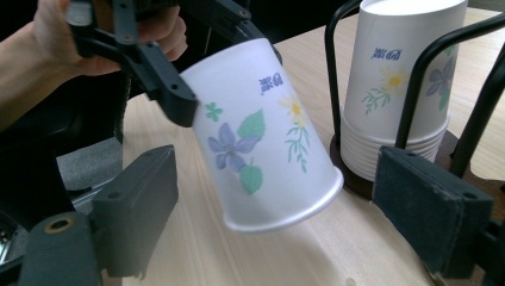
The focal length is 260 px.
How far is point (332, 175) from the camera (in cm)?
13.7
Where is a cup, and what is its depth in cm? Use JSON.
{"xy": [278, 178], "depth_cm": 12.2}
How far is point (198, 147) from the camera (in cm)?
30.6
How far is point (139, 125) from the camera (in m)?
0.374
